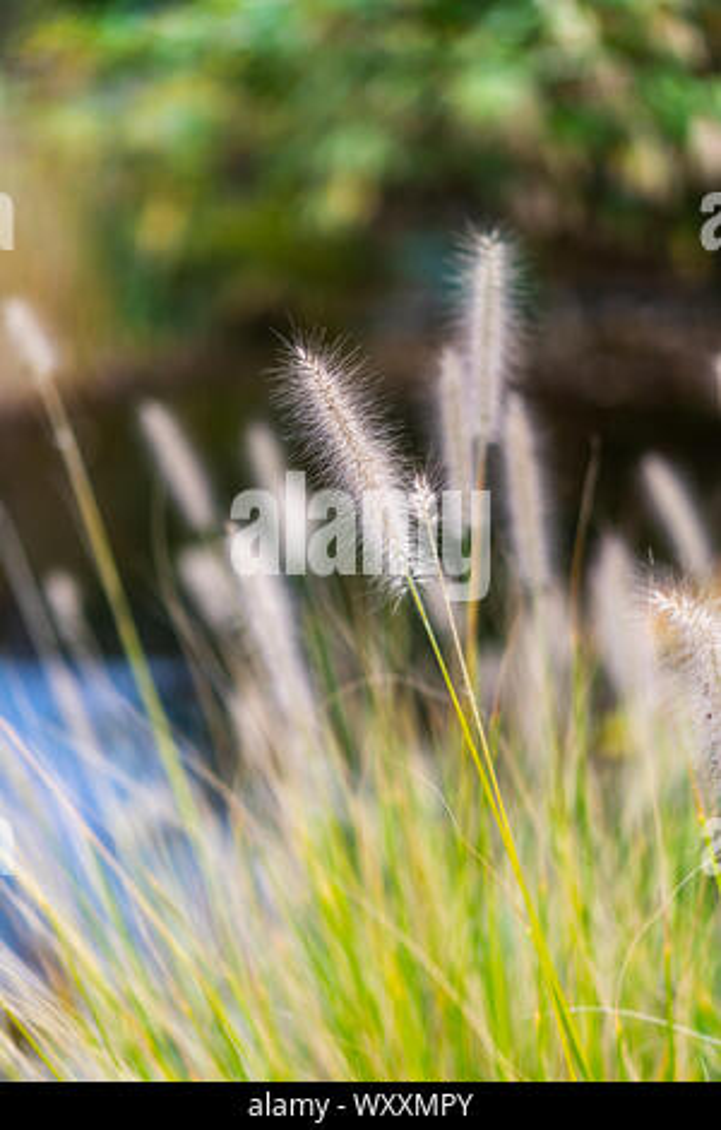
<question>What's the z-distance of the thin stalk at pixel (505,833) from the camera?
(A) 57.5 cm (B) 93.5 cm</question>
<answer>A</answer>
